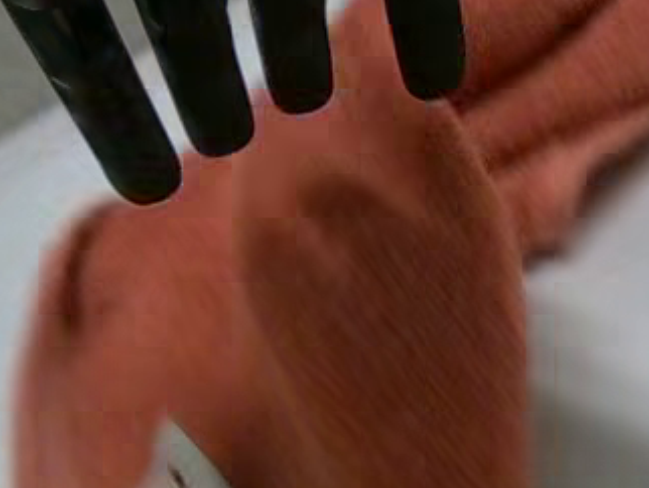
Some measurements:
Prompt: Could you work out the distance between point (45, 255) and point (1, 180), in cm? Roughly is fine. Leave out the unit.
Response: 19

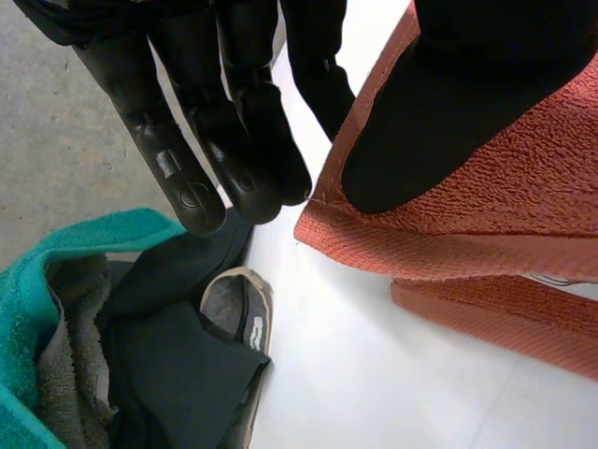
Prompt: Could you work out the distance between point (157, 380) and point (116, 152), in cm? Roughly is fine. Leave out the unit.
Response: 39

